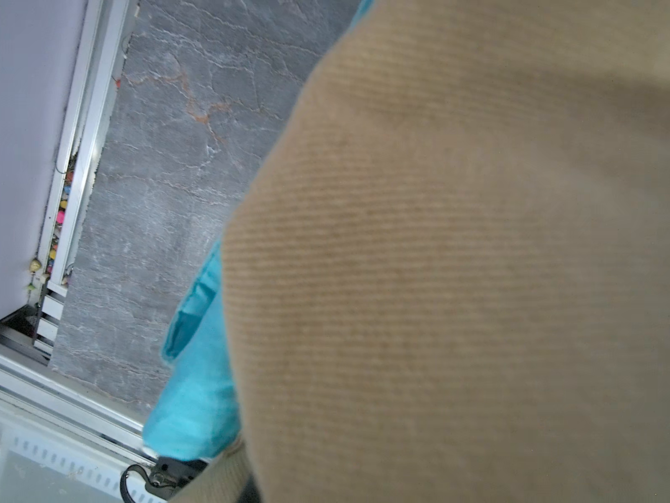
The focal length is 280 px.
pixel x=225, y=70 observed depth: 17.6 centimeters
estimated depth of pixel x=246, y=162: 19.6 centimeters
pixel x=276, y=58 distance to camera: 17.5 centimeters
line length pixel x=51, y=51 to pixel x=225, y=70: 13.3 centimeters
